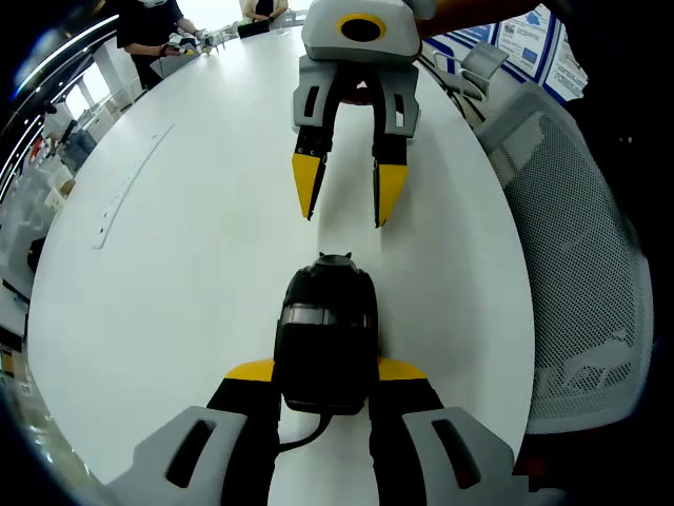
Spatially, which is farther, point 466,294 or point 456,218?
point 456,218

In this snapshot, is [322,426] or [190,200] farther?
[190,200]

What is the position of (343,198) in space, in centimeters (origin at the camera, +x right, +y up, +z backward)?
(1.2, 5.7, -21.7)

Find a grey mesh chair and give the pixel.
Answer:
(574, 242)

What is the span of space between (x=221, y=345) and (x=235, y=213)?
131mm

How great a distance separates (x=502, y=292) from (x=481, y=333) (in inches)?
2.02

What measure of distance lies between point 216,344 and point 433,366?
183 millimetres

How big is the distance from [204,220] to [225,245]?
47 millimetres

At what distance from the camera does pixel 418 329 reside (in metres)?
0.166

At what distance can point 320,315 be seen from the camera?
0.083m

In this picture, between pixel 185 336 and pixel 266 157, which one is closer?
pixel 185 336

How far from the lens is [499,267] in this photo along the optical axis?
0.604ft

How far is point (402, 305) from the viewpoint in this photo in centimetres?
17.4

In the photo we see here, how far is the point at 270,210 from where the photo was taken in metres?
0.213

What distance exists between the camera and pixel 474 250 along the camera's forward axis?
0.192m

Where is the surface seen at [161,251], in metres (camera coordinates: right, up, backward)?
(-0.193, 0.006, -0.198)

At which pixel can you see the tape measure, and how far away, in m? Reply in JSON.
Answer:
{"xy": [324, 335], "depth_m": 0.081}

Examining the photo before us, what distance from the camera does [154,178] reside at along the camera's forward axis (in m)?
0.253

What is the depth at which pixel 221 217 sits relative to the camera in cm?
21.2
